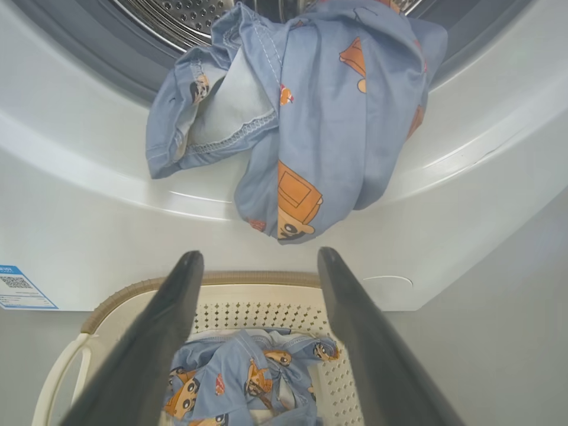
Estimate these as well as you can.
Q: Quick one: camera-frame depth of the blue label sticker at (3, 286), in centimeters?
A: 29.7 centimeters.
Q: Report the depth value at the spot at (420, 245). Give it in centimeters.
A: 31.2 centimeters.
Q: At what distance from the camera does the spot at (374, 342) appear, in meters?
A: 0.068 meters.
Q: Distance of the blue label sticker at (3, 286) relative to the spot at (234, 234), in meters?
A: 0.277 meters.
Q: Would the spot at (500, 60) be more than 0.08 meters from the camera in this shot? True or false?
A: True.
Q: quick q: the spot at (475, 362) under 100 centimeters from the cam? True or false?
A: True.
